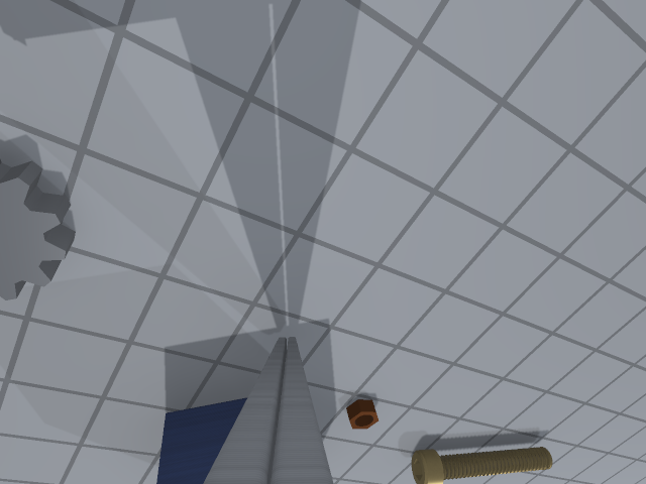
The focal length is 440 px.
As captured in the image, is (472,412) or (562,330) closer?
(562,330)

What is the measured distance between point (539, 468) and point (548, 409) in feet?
0.115

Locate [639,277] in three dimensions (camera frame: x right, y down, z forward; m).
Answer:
(0.135, 0.015, 0.190)

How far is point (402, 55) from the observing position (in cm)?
11.9

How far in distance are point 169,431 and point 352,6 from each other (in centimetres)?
16.7

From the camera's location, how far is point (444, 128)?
13.4 centimetres

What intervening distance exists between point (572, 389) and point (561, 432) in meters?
0.042

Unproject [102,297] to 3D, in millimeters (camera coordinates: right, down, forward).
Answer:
(-73, 19, 147)

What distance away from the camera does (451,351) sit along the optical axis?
19.6 cm

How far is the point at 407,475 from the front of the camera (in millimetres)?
255

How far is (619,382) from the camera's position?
237 millimetres

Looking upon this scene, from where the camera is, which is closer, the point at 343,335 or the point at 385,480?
the point at 343,335

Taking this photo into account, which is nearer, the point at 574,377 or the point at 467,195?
the point at 467,195

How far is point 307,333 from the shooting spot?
0.570 feet

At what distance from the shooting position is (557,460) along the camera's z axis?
0.278 m

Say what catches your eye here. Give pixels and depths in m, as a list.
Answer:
- nut (362, 409): 0.200 m
- bolt (476, 464): 0.236 m

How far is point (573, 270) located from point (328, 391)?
11.5 centimetres

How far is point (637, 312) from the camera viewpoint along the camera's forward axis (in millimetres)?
203
